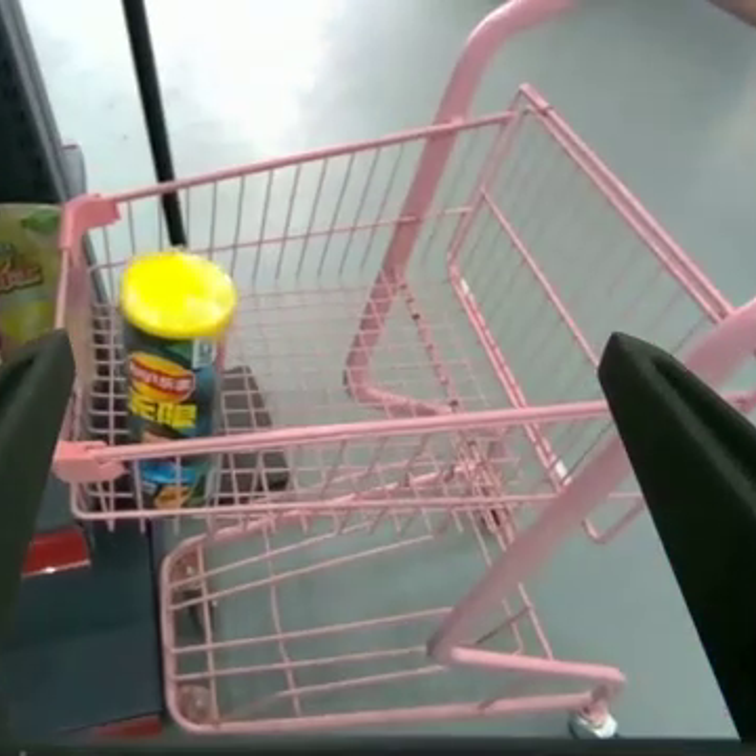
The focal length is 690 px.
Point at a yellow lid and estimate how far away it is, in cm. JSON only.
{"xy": [179, 292], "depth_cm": 39.9}
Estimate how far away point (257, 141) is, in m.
2.143
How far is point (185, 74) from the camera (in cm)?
240.1
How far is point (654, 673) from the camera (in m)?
1.052
